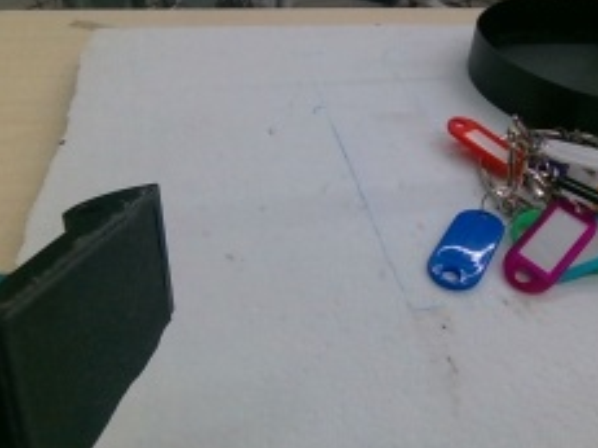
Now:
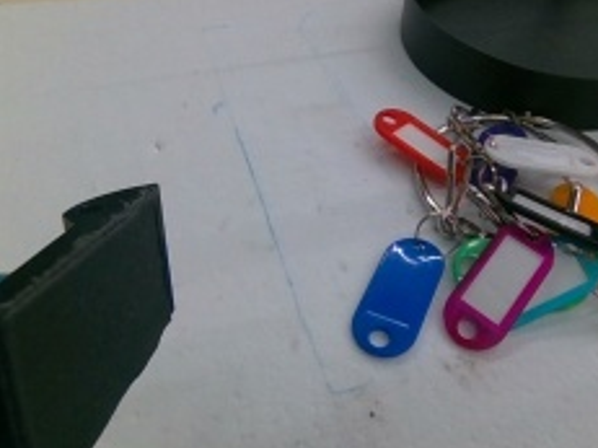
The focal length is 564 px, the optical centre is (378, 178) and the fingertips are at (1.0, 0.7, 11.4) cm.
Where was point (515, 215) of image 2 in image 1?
[565, 192]
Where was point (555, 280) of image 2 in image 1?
out of view
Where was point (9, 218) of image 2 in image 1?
[161, 171]
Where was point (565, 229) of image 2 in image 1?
out of view
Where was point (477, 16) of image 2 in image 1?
[536, 57]
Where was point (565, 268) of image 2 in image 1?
out of view
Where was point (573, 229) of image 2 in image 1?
out of view
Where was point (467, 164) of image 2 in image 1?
[524, 160]
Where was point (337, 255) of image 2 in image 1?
[416, 217]
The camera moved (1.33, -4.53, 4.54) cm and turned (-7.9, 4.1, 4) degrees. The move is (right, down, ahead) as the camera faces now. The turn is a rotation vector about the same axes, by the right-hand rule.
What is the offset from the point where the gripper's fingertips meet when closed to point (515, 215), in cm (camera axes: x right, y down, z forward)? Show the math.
Match in image 1: (565, 192)
Lens distortion: small
Corrected for the turn = (565, 192) rotated by (7.9, -4.1, -4) degrees = (520, 103)
Shift in y = 103 - 215 = -112 px
Pixels from centre = 103 - 178 = -75 px
Depth = (focal length · move down - pixels from centre · move ahead) / shift = (564 · (-4.53) - (-75) · 4.54) / (-112) = (-2554.92 - (-340.5)) / (-112) = -2214.42 / (-112) = 19.8 cm
Right of the camera = (x - centre x) · depth / focal length = (515 - 378) · 19.8 / 564 = 4.8 cm
Down from the camera = (y - centre y) · depth / focal length = (215 - 178) · 19.8 / 564 = 1.3 cm
From the fingertips = (right, down, depth) - fingertips = (4.8, 1.3, 19.8) - (1.0, 0.7, 11.4) = (3.8, 0.6, 8.4) cm
Between the fingers? no
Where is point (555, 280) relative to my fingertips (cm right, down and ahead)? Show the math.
Match in image 1: out of view, so can't triangulate
Depth ≈ 19.0 cm
Right of the camera = (x - centre x) · depth / focal length = (555 - 378) · 19.0 / 564 = 6.0 cm
Down from the camera = (y - centre y) · depth / focal length = (280 - 178) · 19.0 / 564 = 3.4 cm
From the fingertips = (right, down, depth) - fingertips = (6.0, 3.4, 19.0) - (1.0, 0.7, 11.4) = (5.0, 2.7, 7.6) cm
Between the fingers? no
